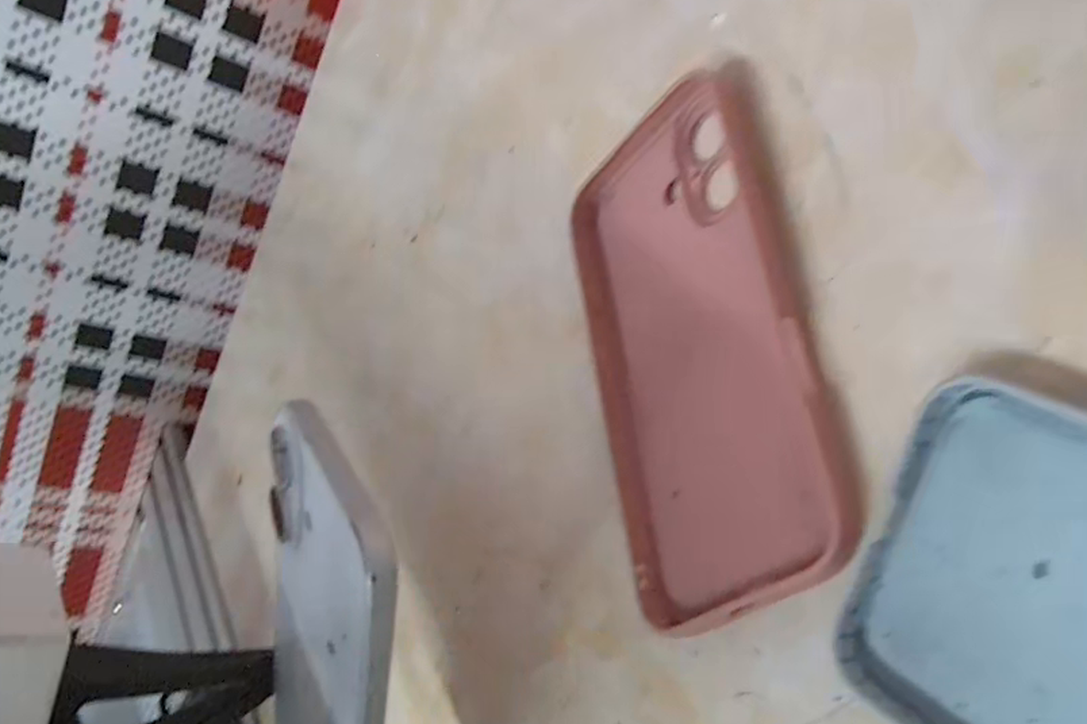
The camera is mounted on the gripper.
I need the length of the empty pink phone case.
15.8 cm
